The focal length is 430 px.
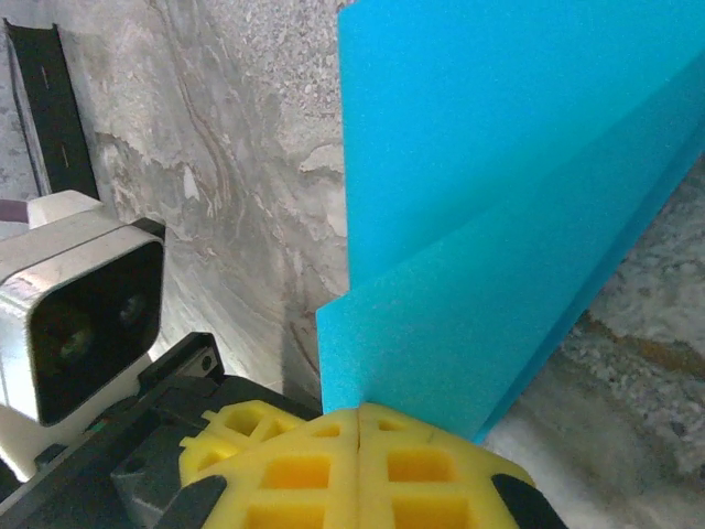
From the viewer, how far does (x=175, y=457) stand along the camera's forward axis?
12.3cm

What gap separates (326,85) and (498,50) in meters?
0.057

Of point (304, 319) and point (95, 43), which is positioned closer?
point (304, 319)

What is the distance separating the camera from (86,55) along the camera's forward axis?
0.360m

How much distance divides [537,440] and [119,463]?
0.381 feet

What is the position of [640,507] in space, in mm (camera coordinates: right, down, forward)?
(50, 43, 75)

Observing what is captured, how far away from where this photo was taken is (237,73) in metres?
0.157

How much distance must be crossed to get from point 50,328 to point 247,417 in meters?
0.067

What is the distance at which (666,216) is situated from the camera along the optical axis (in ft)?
0.207

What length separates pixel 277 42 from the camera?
0.133 metres

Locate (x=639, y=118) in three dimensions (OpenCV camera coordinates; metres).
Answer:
(0.040, -0.021, 0.060)

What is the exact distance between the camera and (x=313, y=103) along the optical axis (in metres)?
0.125

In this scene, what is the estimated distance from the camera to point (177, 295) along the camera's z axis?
11.28 inches

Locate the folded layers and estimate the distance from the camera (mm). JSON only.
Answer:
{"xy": [496, 244], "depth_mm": 74}

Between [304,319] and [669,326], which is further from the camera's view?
[304,319]

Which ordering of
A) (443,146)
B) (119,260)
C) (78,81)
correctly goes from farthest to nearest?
(78,81), (119,260), (443,146)

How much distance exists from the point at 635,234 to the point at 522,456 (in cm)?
5.4

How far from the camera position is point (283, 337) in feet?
0.568
